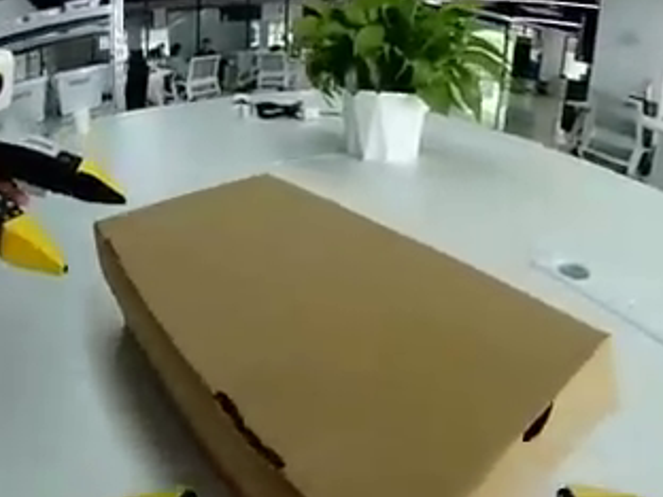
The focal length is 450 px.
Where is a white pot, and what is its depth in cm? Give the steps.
Pixel: (385, 124)
Edge pixels: (345, 125), (422, 129)
Span in the image = √((422 − 345)² + (129 − 125)²) = 77 px
Real span ≈ 13.5 cm
Distance = focal length × real span / span in the image = 450 × 13.5 / 77 = 78.9 cm
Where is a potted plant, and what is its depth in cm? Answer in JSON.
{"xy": [385, 49], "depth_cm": 62.4}
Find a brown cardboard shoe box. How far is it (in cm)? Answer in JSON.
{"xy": [377, 391], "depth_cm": 15.4}
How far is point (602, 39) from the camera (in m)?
4.326
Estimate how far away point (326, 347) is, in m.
0.173
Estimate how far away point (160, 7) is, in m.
5.215
